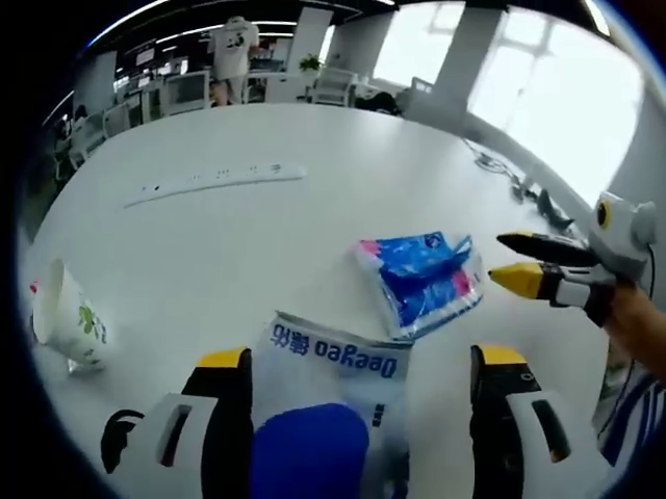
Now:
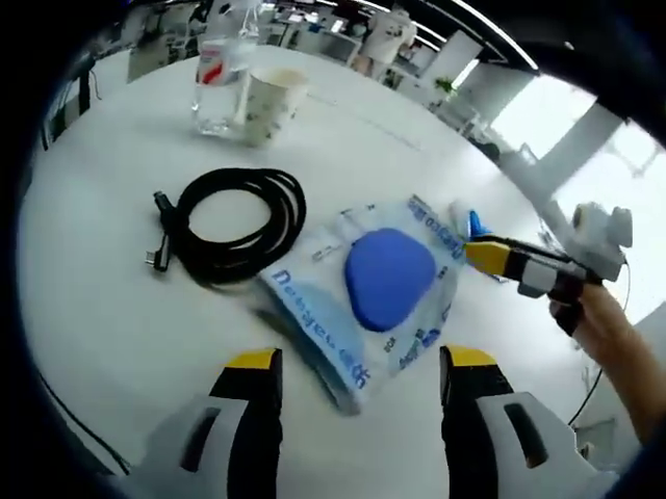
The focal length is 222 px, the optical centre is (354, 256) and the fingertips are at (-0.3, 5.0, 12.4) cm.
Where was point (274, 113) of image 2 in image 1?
[79, 345]
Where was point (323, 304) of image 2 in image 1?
out of view
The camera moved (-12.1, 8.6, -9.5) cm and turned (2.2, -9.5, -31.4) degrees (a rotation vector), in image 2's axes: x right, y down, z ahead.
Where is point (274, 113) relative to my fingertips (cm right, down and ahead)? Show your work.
Match in image 1: (79, 345)
Lens distortion: too large to triangulate
Estimated depth ~ 17.0 cm
Right of the camera ~ -7.7 cm
Down from the camera ~ -13.7 cm
Offset = (right, down, depth) - fingertips = (-7.7, -13.7, 17.0) - (-0.3, 5.0, 12.4) = (-7.4, -18.7, 4.6) cm
Is that point where the fingertips would close? no
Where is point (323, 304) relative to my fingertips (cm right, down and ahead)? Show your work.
Match in image 1: out of view, so can't triangulate
Estimated depth ~ 14.2 cm
Right of the camera = (x - centre x) * depth / focal length = (323 - 354) * 14.2 / 222 = -2.0 cm
Down from the camera = (y - centre y) * depth / focal length = (304 - 256) * 14.2 / 222 = 3.1 cm
Offset = (right, down, depth) - fingertips = (-2.0, 3.1, 14.2) - (-0.3, 5.0, 12.4) = (-1.7, -1.9, 1.8) cm
Is that point where the fingertips would close? no
